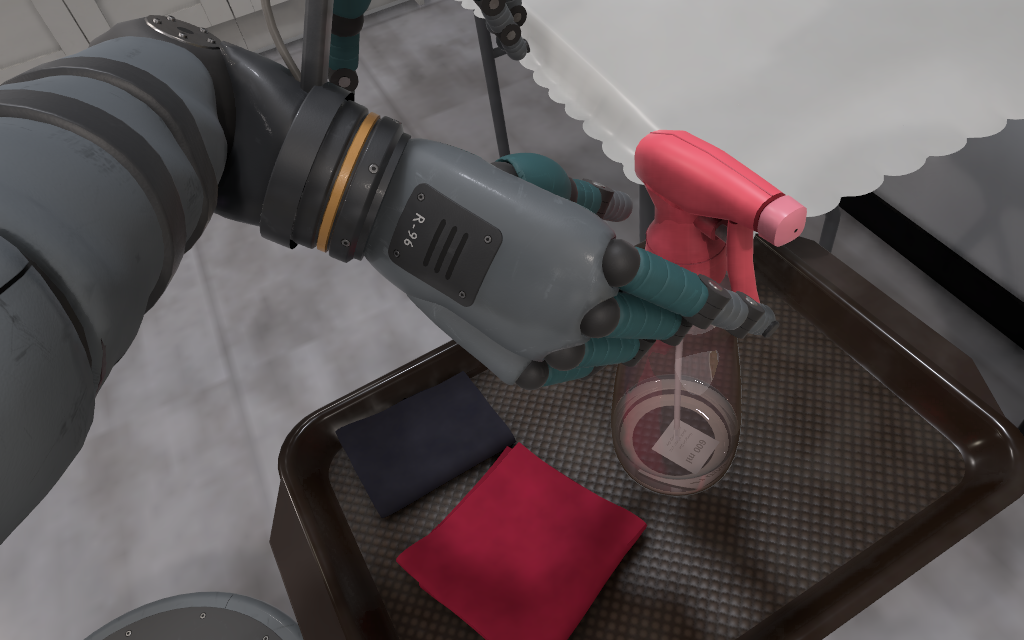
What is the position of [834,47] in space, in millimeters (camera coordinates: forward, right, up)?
(679, 298, 251)

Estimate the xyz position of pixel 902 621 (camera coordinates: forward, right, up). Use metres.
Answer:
(1.029, 0.546, -0.421)

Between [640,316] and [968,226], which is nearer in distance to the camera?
[640,316]

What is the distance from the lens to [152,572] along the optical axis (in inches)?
48.47

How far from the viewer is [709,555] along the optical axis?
45.4 centimetres

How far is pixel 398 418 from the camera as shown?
1.755 ft

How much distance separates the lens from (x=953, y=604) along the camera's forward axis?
103.4cm

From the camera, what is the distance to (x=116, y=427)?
56.79 inches

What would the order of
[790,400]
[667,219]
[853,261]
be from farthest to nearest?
1. [853,261]
2. [790,400]
3. [667,219]

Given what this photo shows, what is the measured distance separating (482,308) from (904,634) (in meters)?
1.024

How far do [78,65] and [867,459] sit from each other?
477 millimetres

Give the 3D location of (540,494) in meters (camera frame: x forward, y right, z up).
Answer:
(0.484, 0.019, -0.115)

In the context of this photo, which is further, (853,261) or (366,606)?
(853,261)

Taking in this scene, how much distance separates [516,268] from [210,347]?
4.702 ft

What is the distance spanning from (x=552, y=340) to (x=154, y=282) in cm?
13.8

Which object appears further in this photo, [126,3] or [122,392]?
[126,3]

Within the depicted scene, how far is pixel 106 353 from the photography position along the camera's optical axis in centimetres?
14.6

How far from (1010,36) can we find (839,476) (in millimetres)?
458

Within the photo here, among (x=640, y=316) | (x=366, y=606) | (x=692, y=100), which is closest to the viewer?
(x=640, y=316)

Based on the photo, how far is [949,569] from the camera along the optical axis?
1065 mm

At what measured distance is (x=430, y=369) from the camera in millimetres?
559

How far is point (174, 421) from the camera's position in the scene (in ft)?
4.701

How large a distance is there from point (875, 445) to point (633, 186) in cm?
127.5
